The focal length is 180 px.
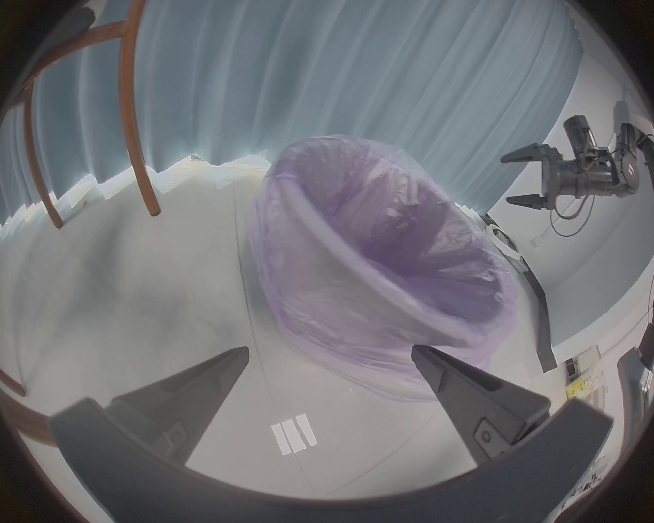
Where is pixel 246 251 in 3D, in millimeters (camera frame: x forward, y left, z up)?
(336, 160, 21)

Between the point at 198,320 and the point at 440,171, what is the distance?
1.186m

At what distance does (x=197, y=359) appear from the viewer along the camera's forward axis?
0.641ft

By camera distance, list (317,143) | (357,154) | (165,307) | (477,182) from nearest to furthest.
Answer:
(317,143)
(357,154)
(165,307)
(477,182)

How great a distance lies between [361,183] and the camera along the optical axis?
20.9 cm

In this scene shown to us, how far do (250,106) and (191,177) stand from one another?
0.872 ft

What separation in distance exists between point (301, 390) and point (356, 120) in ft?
2.325

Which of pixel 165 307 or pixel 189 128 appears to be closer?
pixel 165 307

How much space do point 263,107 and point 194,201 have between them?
338mm

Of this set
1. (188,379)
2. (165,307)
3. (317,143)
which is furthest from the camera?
(165,307)

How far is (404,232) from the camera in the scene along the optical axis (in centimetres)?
23.7

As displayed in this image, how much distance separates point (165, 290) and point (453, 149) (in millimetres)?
1220

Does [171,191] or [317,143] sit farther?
[171,191]

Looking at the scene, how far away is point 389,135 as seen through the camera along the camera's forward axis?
57.6 centimetres

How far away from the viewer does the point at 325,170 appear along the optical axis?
0.543ft

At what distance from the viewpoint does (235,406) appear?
0.178m

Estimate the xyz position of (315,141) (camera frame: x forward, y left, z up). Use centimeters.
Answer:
(14.8, 1.1, 11.4)

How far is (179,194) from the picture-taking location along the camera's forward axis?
35.7 cm

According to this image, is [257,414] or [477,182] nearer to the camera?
[257,414]

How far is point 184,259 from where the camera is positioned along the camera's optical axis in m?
0.274

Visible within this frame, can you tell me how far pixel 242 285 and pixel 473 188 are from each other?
155.1cm

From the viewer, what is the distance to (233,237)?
1.127 feet

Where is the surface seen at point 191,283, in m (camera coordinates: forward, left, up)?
(0.255, 0.230, -0.037)
